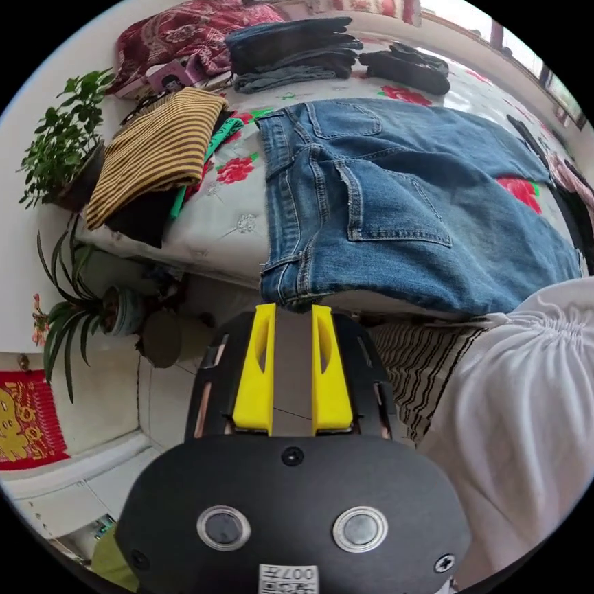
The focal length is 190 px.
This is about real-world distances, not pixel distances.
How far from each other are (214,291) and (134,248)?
3.004ft

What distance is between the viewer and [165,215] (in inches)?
12.81

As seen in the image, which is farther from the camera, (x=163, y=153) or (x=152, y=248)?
(x=152, y=248)

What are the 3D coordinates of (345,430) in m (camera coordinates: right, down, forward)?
(0.018, 0.049, 0.059)

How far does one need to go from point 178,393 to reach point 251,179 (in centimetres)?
165.7

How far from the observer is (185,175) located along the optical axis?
0.265 meters

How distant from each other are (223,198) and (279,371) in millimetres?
1069

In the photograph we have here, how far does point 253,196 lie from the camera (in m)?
0.331

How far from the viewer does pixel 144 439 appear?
129.9cm

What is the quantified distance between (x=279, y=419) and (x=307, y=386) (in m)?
0.313

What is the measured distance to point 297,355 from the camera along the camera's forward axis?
117.6 centimetres

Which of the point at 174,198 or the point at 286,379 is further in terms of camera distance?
the point at 286,379

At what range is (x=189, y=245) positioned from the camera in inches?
14.05

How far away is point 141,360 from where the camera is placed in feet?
4.626

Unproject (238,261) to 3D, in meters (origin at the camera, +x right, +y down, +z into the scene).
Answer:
(-0.107, -0.066, 0.344)

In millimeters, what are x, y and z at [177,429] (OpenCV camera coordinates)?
(-1065, 1161, 1263)

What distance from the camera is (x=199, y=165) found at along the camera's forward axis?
275 millimetres

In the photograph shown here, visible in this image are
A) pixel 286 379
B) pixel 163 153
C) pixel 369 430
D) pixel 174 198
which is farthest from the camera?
pixel 286 379

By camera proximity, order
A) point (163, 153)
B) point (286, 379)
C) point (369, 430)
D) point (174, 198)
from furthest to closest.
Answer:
point (286, 379) > point (174, 198) > point (163, 153) > point (369, 430)

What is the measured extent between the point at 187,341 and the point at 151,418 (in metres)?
1.312

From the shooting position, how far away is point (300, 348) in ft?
3.864

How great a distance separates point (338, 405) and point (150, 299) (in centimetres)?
143.6

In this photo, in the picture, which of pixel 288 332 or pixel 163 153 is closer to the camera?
pixel 163 153
